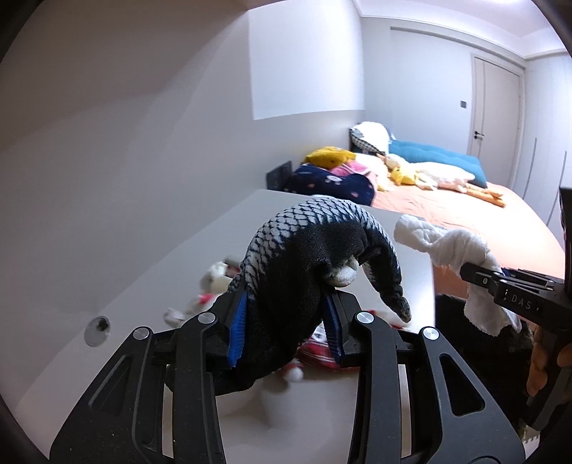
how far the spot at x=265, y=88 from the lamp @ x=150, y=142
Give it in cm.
Not in frame.
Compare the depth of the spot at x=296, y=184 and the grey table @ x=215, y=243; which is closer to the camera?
The grey table @ x=215, y=243.
